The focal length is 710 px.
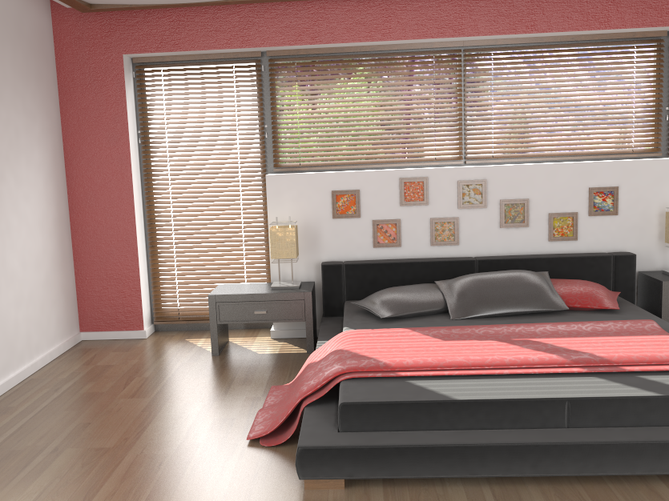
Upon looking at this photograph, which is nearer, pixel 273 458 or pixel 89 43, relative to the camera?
pixel 273 458

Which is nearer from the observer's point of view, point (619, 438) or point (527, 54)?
point (619, 438)

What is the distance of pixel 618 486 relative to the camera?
2774mm

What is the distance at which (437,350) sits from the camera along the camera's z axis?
3.45 meters

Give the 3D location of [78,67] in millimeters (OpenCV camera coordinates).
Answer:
(-1856, -1326, 5108)

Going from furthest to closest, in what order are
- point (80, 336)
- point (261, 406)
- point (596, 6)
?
1. point (80, 336)
2. point (596, 6)
3. point (261, 406)

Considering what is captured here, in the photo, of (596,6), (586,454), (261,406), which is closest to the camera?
(586,454)

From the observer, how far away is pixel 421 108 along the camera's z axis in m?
5.25

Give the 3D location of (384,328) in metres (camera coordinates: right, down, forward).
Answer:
(0.29, 0.45, 4.13)

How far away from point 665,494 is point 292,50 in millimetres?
3789

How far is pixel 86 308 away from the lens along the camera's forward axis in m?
5.34

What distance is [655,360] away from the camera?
3213 mm

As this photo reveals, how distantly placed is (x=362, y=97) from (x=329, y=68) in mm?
324

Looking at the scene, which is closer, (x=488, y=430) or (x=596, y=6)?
(x=488, y=430)

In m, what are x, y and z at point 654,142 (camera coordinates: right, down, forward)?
(2.32, -0.79, 5.24)

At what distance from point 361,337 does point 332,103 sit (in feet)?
7.14

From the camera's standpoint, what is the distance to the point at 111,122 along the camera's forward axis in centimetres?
515

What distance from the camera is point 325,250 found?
5141mm

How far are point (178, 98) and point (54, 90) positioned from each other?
2.88 ft

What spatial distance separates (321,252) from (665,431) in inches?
110

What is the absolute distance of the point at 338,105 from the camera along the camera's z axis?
5.28m

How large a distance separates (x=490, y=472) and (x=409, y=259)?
2.37m

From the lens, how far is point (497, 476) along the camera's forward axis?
9.09 ft
